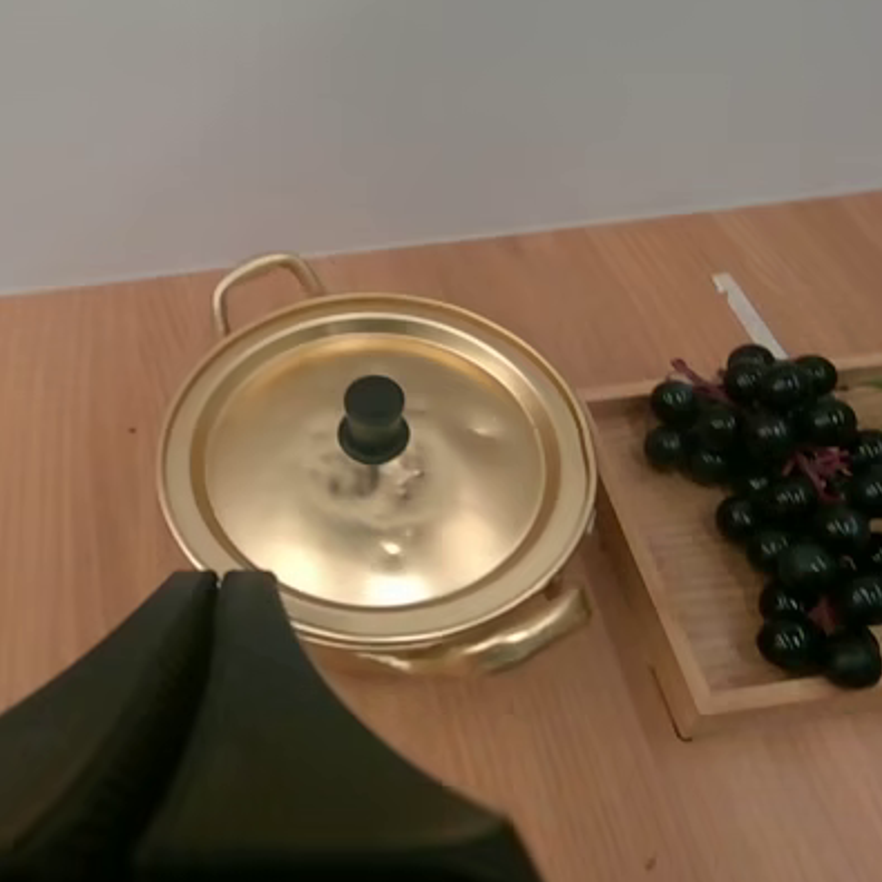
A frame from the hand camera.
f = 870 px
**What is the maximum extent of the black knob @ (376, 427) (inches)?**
1.3 in

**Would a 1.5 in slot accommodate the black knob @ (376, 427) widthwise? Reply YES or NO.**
YES

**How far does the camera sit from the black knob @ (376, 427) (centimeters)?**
32.2 cm

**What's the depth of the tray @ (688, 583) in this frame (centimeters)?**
36.9 cm

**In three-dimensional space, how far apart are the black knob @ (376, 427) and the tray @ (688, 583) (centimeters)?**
16.1 cm

